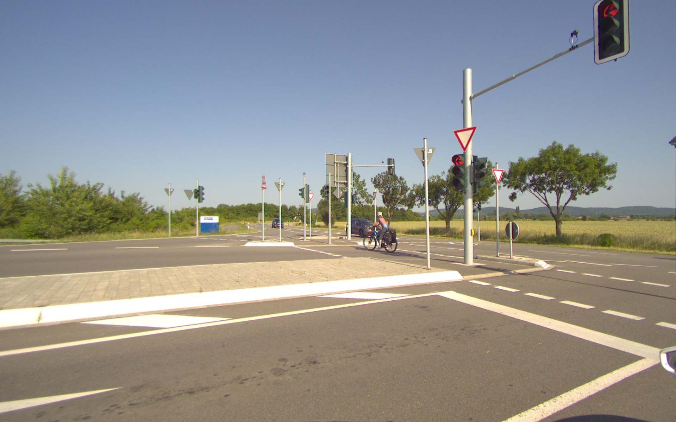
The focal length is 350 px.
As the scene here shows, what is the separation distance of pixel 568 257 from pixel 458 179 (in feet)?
19.8

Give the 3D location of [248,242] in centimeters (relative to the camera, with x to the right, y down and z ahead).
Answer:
(-447, 137, 1688)

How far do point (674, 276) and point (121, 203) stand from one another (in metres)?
40.1

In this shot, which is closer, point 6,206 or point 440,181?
point 6,206

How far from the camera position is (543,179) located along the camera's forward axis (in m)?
37.5

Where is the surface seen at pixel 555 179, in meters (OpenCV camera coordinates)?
(22.92, -3.51, 36.99)

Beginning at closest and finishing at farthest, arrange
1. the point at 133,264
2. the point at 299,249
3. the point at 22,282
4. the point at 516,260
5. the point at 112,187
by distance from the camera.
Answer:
the point at 22,282 → the point at 133,264 → the point at 516,260 → the point at 299,249 → the point at 112,187

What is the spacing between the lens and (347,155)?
82.7ft

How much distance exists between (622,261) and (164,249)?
54.8 ft

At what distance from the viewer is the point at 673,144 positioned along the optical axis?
24147 millimetres

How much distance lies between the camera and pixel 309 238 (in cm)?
2155

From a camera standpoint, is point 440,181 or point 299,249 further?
point 440,181

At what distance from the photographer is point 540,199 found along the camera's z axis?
34428mm

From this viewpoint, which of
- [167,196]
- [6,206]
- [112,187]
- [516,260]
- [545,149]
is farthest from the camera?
[112,187]

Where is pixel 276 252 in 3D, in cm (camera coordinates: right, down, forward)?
(-241, 141, 1295)

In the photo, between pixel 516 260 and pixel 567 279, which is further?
pixel 516 260

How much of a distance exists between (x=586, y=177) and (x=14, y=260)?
37746 mm

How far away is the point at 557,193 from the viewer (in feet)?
110

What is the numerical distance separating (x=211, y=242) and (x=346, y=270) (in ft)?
33.9

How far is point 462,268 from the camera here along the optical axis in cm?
938

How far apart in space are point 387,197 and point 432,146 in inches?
2012

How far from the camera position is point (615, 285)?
24.9 ft

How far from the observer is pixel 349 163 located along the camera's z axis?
2541cm
